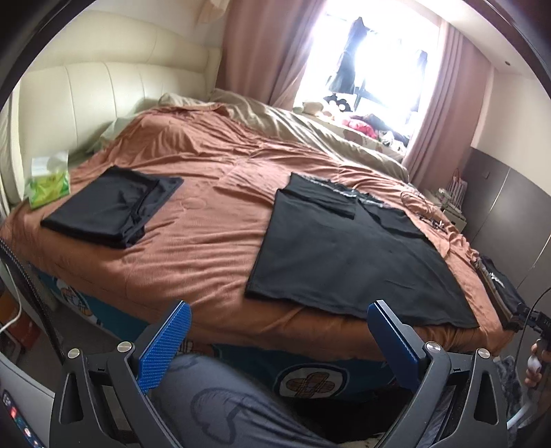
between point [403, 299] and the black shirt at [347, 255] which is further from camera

The farther one is the black shirt at [347, 255].

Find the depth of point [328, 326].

Point [328, 326] sits about 25.3 centimetres away.

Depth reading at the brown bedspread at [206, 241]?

The brown bedspread at [206, 241] sits about 33.5 centimetres away.

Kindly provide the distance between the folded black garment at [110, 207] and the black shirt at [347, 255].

Close to 47.2 centimetres.

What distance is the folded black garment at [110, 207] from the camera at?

I'd estimate 31.1 centimetres.

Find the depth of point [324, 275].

Close to 32.2 centimetres.

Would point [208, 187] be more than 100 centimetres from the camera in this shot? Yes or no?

No

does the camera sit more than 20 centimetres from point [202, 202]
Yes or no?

Yes

